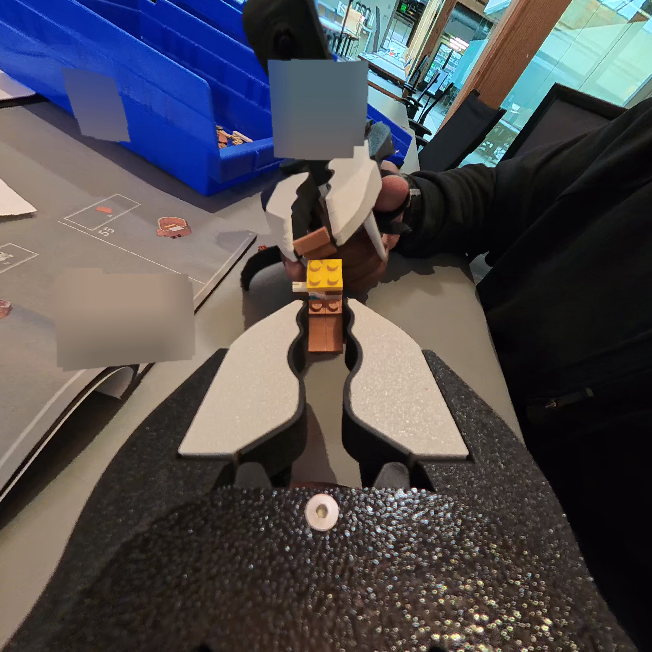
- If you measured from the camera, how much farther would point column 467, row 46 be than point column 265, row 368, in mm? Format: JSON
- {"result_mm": 4423}
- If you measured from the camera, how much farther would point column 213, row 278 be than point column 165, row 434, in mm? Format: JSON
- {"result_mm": 159}
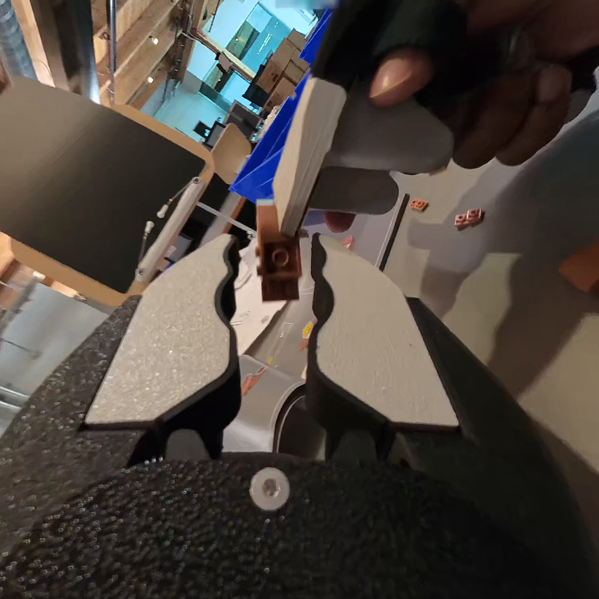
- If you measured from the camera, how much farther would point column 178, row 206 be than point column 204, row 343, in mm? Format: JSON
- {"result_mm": 479}
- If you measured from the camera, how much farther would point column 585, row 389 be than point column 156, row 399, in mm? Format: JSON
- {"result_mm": 68}
